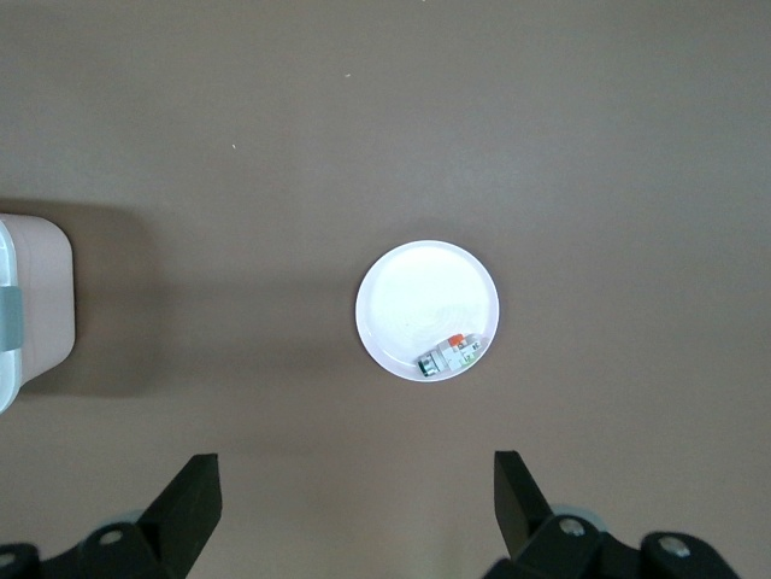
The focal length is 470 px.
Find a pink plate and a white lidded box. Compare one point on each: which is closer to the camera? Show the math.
Pink plate: at (416, 303), depth ≈ 61.5 cm
White lidded box: at (31, 303), depth ≈ 50.3 cm
Compare the depths: 50.3 < 61.5
Closer to the camera: white lidded box
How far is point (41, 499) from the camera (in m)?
0.66
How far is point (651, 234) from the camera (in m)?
0.60
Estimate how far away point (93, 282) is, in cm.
61.1
